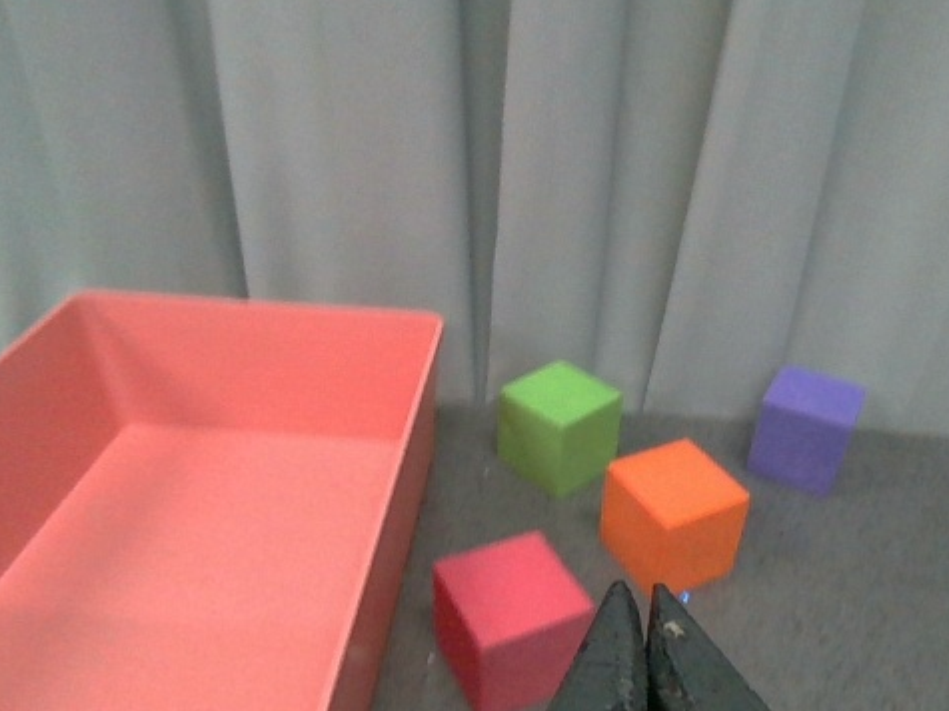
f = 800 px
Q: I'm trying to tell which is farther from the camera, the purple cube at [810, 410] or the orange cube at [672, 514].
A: The purple cube is the farther one.
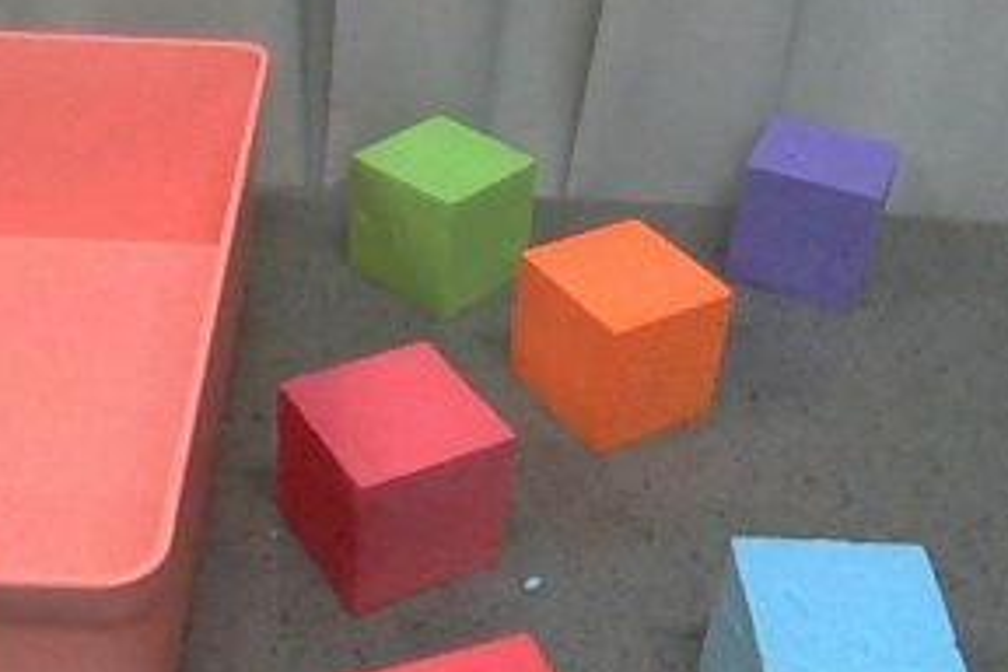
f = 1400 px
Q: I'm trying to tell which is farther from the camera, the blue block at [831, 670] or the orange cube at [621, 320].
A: The orange cube is the farther one.
